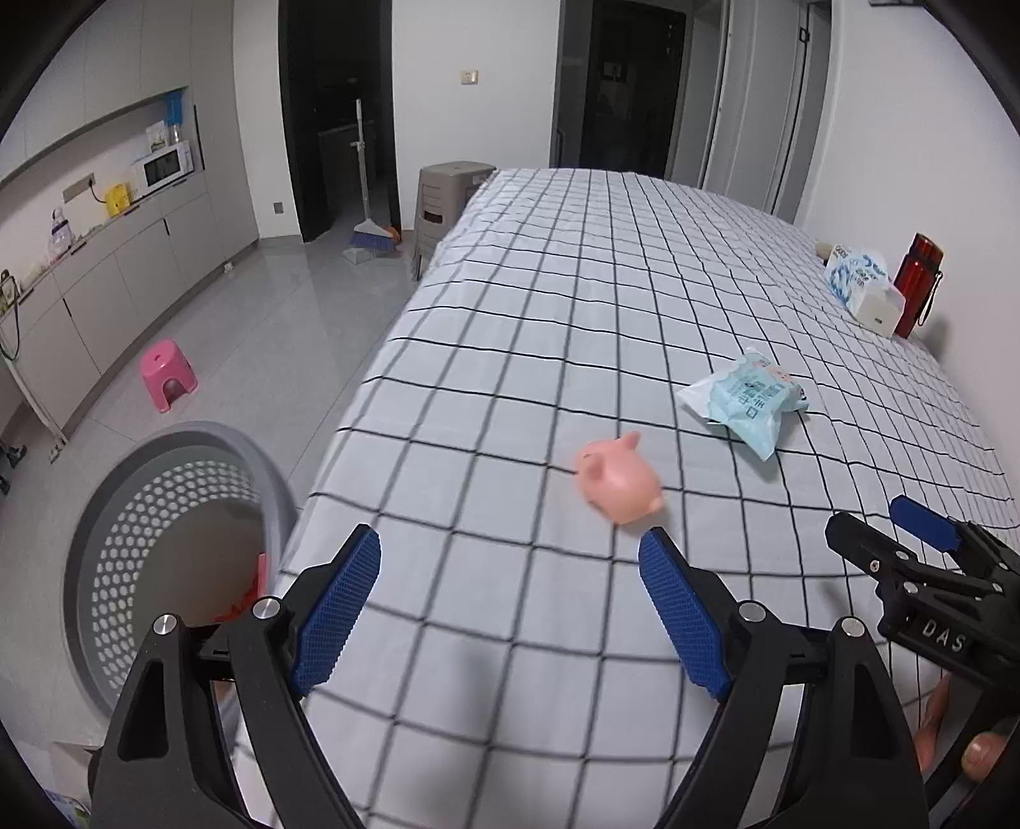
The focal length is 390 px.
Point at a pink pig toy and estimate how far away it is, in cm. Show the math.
Position in the image: (617, 486)
Opposite edges: (582, 496), (652, 466)
Apparent size = √((652 - 582)² + (496 - 466)²) = 76 px
Real size ≈ 3.7 cm
Distance = focal length · real size / apparent size = 390 · 3.7 / 76 = 19.0 cm
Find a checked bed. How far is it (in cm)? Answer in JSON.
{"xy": [574, 307], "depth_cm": 32.3}
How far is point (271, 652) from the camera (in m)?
0.06
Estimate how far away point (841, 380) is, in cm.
28.5
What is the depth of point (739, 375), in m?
0.23
